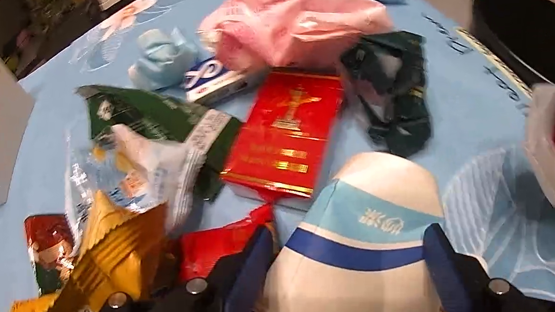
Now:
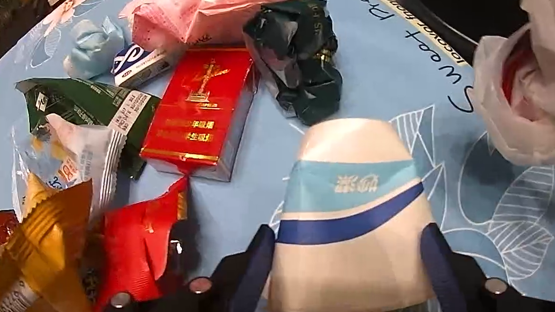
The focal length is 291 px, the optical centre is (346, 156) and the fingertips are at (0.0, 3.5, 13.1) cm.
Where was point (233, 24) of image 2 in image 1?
[325, 51]
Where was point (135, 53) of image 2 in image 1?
[211, 69]
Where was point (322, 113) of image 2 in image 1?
[411, 150]
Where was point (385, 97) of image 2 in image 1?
[467, 136]
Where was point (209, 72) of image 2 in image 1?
[298, 98]
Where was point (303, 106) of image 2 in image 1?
[396, 141]
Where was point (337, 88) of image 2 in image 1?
[428, 126]
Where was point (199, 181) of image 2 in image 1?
[284, 210]
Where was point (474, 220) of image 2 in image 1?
[546, 260]
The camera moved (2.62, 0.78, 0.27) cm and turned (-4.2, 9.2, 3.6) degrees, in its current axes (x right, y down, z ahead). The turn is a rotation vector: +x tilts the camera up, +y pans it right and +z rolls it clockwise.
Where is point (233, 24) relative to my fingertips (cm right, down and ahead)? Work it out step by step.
Same point in image 1: (325, 51)
Lens distortion: too large to triangulate
Depth by eye ≈ 15.2 cm
Right of the camera ≈ -6.8 cm
Down from the camera ≈ -8.0 cm
Offset = (right, down, depth) − fingertips = (-6.8, -8.0, 15.2) − (0.0, 3.5, 13.1) = (-6.8, -11.5, 2.1) cm
If I closed now, would that point be between the fingertips? no
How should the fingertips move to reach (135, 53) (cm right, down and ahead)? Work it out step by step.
Same point in image 1: (211, 69)
Lens distortion: too large to triangulate
Depth by eye ≈ 17.4 cm
Right of the camera ≈ -16.8 cm
Down from the camera ≈ -8.2 cm
Offset = (right, down, depth) − fingertips = (-16.8, -8.2, 17.4) − (0.0, 3.5, 13.1) = (-16.8, -11.7, 4.3) cm
If I closed now, would that point be between the fingertips? no
